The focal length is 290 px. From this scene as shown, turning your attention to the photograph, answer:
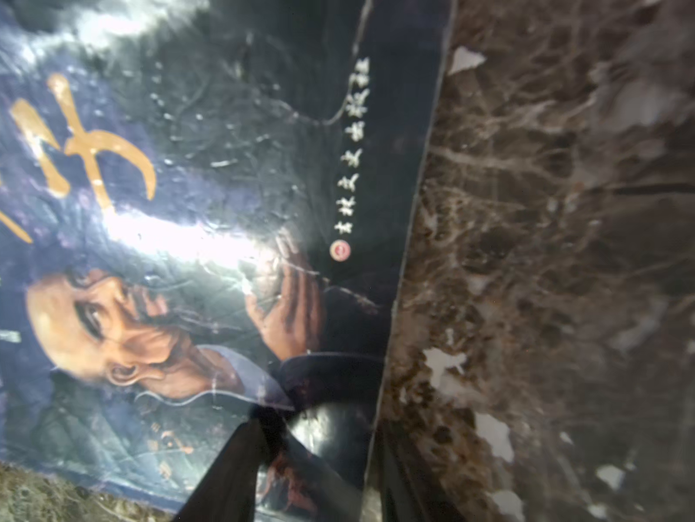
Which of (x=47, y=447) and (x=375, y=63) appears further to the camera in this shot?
(x=47, y=447)

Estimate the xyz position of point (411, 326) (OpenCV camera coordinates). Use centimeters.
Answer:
(1.9, 1.9, 9.2)

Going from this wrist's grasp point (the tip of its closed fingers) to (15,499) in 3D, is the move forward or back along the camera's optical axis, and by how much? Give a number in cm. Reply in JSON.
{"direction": "forward", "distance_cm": 5.6}

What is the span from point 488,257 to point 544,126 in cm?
3.3

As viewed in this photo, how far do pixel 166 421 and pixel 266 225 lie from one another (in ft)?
0.225

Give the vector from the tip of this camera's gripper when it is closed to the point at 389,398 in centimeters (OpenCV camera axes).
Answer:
(2.5, -1.2, 0.4)

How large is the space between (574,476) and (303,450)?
7.7 centimetres

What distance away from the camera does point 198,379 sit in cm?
8.3

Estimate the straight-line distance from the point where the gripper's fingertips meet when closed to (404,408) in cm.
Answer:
3.1

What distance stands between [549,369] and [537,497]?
0.121 ft

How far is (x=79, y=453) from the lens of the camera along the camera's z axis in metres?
0.092

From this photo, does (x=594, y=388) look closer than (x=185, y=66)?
No

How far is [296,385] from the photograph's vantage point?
82 mm

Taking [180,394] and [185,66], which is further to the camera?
[180,394]

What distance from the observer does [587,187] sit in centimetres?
8.1

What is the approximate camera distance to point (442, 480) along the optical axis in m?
0.094

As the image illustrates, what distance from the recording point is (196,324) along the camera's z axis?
7.9cm

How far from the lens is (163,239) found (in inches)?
2.84

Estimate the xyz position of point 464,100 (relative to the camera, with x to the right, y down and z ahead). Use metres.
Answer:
(0.031, -0.041, 0.085)

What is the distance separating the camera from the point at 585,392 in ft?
0.279

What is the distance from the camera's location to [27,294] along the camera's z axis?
0.079 m

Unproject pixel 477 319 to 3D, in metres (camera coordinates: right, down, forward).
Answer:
(0.037, 0.016, 0.088)

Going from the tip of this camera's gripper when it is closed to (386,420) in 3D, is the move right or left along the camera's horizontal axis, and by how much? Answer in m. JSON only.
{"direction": "right", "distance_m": 0.023}

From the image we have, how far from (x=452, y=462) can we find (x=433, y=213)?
0.072 meters
